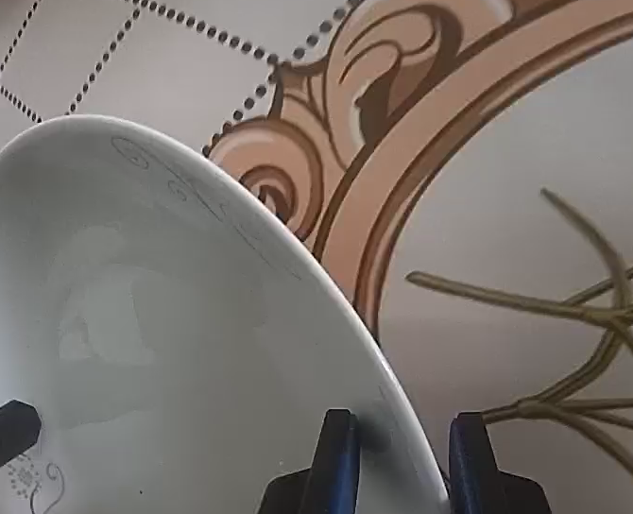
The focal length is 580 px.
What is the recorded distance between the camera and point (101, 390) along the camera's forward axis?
0.18 metres

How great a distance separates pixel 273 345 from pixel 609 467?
84 millimetres

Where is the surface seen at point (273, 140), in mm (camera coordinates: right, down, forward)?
(-12, -30, 151)

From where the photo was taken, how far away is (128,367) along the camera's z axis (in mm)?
166

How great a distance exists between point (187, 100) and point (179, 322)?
64 mm

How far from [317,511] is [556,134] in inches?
3.46

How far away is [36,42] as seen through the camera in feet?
0.66

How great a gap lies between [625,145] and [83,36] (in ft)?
0.58

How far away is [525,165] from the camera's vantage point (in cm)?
11.8

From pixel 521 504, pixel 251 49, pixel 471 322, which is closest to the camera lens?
pixel 521 504

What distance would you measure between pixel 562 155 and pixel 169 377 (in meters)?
0.12

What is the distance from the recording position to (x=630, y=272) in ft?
0.36

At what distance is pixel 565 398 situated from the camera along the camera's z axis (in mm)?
120

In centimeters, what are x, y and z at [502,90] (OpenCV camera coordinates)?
(4.0, -3.7, 11.9)

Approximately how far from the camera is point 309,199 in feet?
0.48

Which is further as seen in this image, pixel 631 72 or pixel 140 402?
pixel 140 402

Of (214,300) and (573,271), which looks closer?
(573,271)

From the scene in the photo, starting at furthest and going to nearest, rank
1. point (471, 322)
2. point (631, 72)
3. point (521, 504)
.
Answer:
1. point (471, 322)
2. point (631, 72)
3. point (521, 504)

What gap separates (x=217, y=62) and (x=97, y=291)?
0.07m

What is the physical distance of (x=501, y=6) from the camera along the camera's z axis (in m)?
0.12

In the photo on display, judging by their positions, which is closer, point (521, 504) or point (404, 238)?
point (521, 504)

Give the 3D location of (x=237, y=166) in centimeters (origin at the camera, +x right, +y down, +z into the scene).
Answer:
(-2.2, -2.5, 15.8)

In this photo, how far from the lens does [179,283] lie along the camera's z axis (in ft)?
0.47
